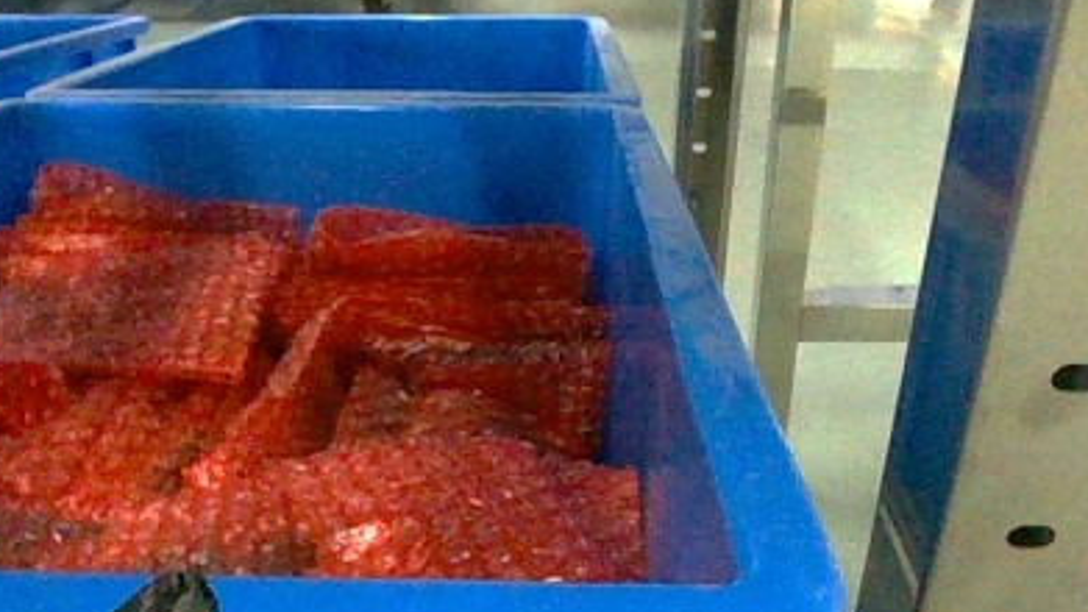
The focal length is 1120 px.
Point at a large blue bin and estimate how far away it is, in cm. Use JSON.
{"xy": [416, 57], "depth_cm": 102.7}
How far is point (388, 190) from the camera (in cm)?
63.0
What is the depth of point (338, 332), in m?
0.48
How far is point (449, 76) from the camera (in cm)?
103.2
